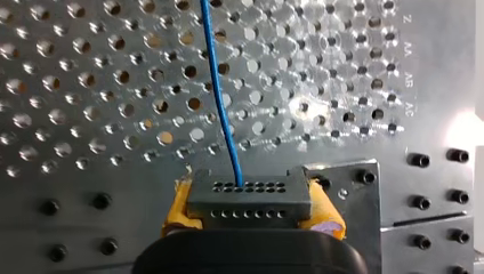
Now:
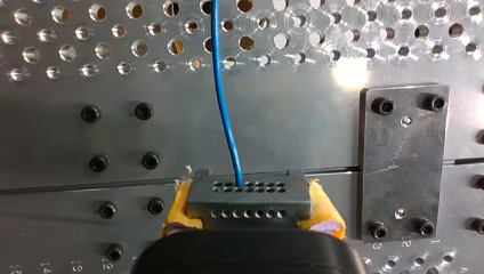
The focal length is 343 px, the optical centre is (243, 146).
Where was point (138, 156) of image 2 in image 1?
[102, 242]
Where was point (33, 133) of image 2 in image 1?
out of view
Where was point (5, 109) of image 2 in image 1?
out of view
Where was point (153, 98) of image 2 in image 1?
[114, 188]
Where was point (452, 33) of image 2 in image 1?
[375, 117]
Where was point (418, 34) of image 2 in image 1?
[346, 119]
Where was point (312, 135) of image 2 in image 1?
hidden
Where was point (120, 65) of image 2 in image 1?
[83, 160]
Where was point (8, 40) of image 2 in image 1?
out of view
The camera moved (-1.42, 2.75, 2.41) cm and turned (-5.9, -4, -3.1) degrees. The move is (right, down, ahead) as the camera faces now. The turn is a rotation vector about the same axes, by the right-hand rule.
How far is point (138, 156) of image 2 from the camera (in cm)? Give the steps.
Match in image 1: (102, 242)
Lens distortion: small
Corrected for the turn = (102, 242) rotated by (5.9, 4, 3.1) degrees = (128, 196)
Parallax in y = 196 - 156 = 40 px
Pixels from centre = 196 - 146 = 50 px
Depth = (focal length × move down - pixels from centre × move ahead) / parallax = (343 × 2.75 - 50 × 2.41) / 40 = (943.25 - 120.5) / 40 = 822.75 / 40 = 20.6 cm
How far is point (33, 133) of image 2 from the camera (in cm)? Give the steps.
Match in image 1: out of view, so can't triangulate
Depth by eye ≈ 20.3 cm
